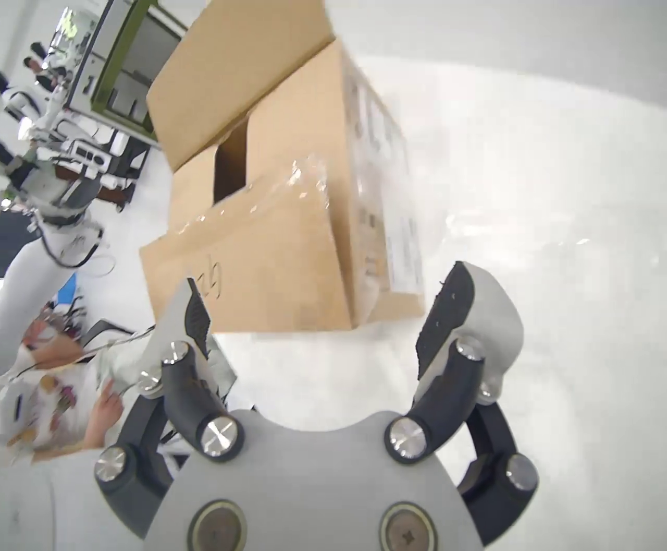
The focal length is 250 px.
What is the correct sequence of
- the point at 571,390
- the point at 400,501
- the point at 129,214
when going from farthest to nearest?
the point at 129,214 > the point at 571,390 > the point at 400,501

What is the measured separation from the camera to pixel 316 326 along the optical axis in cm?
17.6

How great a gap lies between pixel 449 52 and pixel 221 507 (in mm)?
1321

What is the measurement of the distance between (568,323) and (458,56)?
1.116m

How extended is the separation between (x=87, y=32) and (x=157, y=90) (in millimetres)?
6034

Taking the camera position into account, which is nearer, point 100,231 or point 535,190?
point 535,190

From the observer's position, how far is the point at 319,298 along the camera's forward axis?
0.173 metres

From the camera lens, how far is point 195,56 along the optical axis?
28.9 centimetres

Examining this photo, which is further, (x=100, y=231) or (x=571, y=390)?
(x=100, y=231)

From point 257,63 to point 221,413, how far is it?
0.315m

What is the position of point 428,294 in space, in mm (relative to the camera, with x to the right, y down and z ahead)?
(121, 35, 286)

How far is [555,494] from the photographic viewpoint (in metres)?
0.190

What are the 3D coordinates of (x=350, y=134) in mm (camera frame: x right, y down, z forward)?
(21, -104, 196)

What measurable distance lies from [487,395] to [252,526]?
69 millimetres

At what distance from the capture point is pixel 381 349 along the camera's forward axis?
1.027ft

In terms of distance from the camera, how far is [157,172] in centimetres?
245.7

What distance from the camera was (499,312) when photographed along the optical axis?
0.252 feet

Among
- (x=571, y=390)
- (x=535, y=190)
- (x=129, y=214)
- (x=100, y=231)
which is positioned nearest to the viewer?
(x=571, y=390)

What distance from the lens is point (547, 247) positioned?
0.733 feet

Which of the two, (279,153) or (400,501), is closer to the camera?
(400,501)

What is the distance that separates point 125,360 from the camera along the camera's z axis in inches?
32.47

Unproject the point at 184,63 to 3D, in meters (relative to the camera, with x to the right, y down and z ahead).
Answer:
(-0.179, -0.256, 0.299)

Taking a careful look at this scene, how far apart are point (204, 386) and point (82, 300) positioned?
177.62 inches
